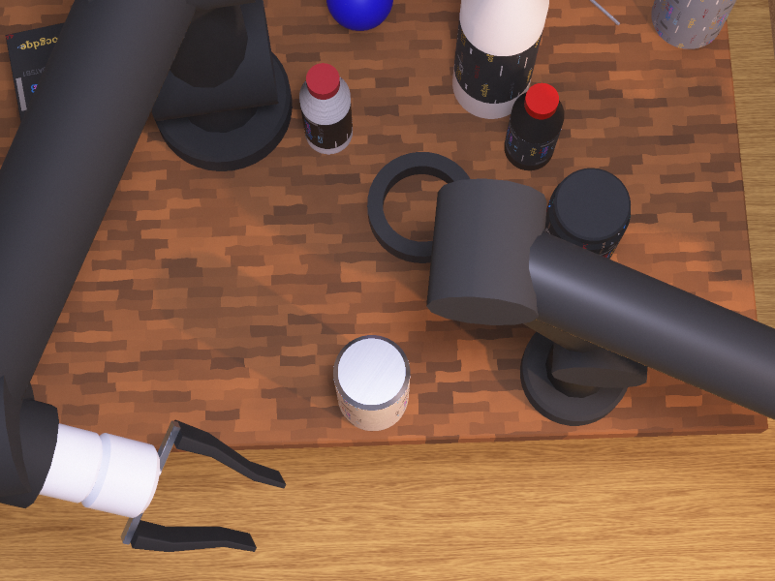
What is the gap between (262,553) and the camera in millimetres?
1901

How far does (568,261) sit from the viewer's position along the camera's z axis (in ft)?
3.100

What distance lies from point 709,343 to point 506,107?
48.9 cm

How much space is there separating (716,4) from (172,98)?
508 millimetres

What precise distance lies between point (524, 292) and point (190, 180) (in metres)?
0.536

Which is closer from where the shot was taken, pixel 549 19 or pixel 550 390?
pixel 550 390

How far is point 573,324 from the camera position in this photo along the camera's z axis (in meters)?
0.952

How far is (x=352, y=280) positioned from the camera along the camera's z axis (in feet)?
4.431

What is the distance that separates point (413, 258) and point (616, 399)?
0.232 metres

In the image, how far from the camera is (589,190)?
4.020 ft

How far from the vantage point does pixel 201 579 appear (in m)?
1.892

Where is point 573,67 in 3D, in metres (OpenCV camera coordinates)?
(0.186, -0.223, 1.406)

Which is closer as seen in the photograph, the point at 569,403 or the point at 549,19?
the point at 569,403

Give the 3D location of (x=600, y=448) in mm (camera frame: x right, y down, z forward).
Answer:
(292, 218, 1936)

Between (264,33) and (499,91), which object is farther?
(499,91)

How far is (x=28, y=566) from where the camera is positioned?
1.896m

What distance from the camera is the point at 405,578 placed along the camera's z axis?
6.207 ft
